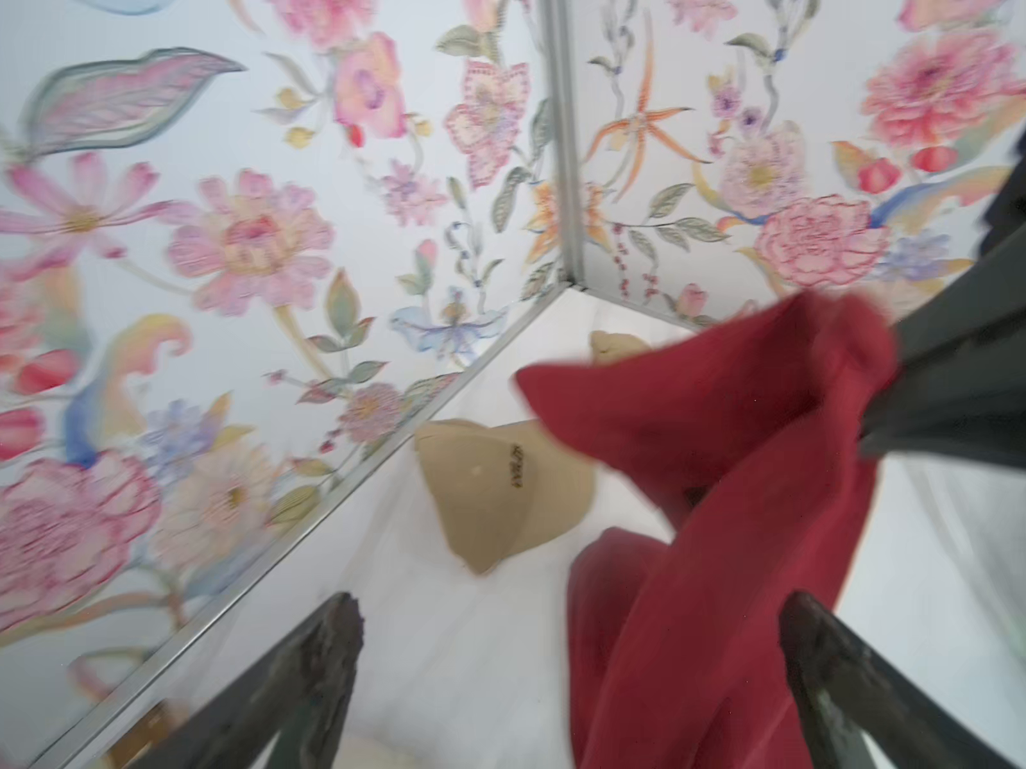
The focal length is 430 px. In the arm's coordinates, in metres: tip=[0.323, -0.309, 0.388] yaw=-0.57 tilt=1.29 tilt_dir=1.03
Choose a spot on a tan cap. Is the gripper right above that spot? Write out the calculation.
Tan cap: pixel (495, 491)
Spot straight below the gripper: below the picture
Error right in the picture ≈ -0.108 m
Error up in the picture ≈ 0.229 m
Picture right, in the arm's axes = (cos(yaw), sin(yaw)) = (cos(-0.57), sin(-0.57)) = (0.842, -0.540)
Picture up, in the arm's axes = (-sin(yaw), cos(yaw)) = (0.540, 0.842)
Move = error right × picture right + error up × picture up = -0.108 × (0.842, -0.540) + 0.229 × (0.540, 0.842) = (0.033, 0.251) m
New position = tip + move = (0.323, -0.309) + (0.033, 0.251) = (0.356, -0.058) m
Length of the move = √(0.033² + 0.251²) = 0.253 m
Lined up (within 0.02 m)? 0.253 ≥ 0.02, so no
